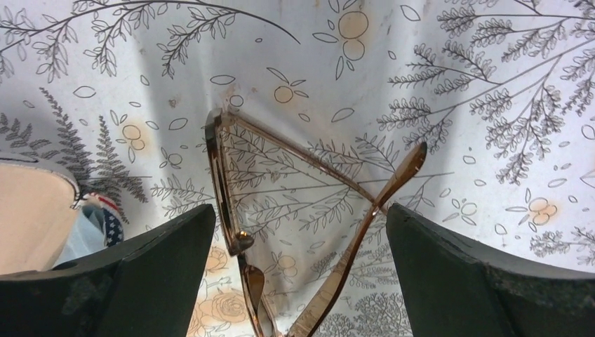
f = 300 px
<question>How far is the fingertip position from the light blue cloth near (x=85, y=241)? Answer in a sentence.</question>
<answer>The gap is 109 millimeters.</answer>
